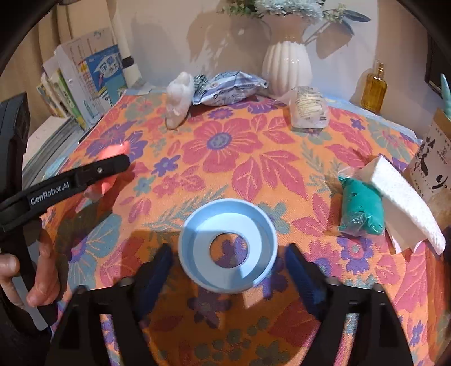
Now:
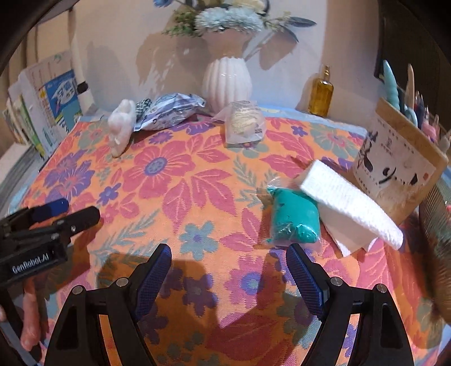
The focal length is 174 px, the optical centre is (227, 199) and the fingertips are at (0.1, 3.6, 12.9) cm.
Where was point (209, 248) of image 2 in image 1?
[282, 229]
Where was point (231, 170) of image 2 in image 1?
[299, 153]
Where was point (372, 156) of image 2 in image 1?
[428, 161]
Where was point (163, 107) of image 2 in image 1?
[223, 83]
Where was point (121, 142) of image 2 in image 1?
[181, 114]
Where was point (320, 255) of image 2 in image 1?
[377, 248]
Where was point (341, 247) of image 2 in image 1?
[395, 244]
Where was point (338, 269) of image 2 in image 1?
[390, 264]
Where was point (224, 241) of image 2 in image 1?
[296, 224]
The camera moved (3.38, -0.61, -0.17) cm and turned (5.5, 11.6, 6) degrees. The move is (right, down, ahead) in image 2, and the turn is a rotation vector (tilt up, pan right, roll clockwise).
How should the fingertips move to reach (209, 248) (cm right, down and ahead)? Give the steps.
Match in image 1: (282, 229)
Lens distortion: too large to triangulate
Estimated depth ≈ 13.7 cm
Right of the camera = (x - centre x) * depth / focal length = (209 - 227) * 13.7 / 174 = -1.4 cm
Down from the camera = (y - centre y) * depth / focal length = (248 - 199) * 13.7 / 174 = 3.9 cm
Offset = (right, down, depth) - fingertips = (-1.4, 3.9, 13.7) - (0.1, 3.6, 12.9) = (-1.5, 0.3, 0.8) cm
Would closing now pinch that exact spot? maybe
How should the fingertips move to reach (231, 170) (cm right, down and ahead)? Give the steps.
Match in image 1: (299, 153)
Lens distortion: too large to triangulate
Estimated depth ≈ 19.8 cm
Right of the camera = (x - centre x) * depth / focal length = (231 - 227) * 19.8 / 174 = 0.5 cm
Down from the camera = (y - centre y) * depth / focal length = (170 - 199) * 19.8 / 174 = -3.3 cm
Offset = (right, down, depth) - fingertips = (0.5, -3.3, 19.8) - (0.1, 3.6, 12.9) = (0.4, -6.9, 6.9) cm
Would closing now pinch that exact spot? no
